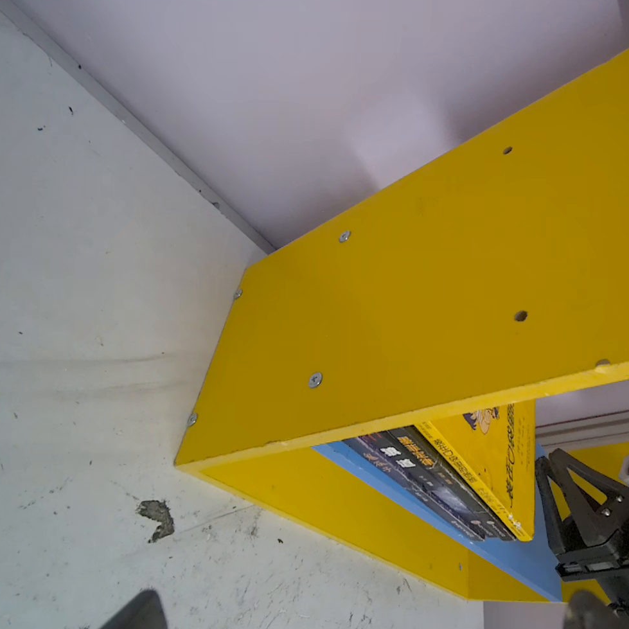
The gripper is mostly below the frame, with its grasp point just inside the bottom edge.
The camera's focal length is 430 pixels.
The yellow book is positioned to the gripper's right.
